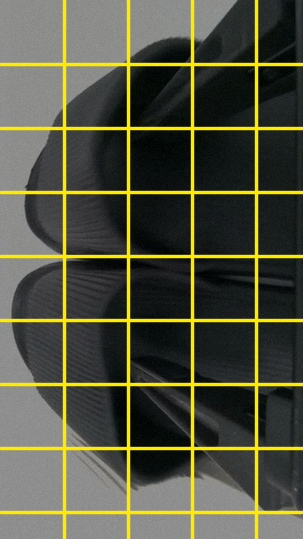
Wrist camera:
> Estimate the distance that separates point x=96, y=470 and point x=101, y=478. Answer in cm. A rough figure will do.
It's about 1 centimeter.
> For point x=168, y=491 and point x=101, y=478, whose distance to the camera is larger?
Looks like point x=101, y=478.
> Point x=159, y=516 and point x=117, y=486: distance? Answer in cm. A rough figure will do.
Somewhere around 4 centimeters.
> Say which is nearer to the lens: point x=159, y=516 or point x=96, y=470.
The nearer one is point x=159, y=516.
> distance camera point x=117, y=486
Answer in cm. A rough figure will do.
The camera is 22 centimeters from point x=117, y=486.
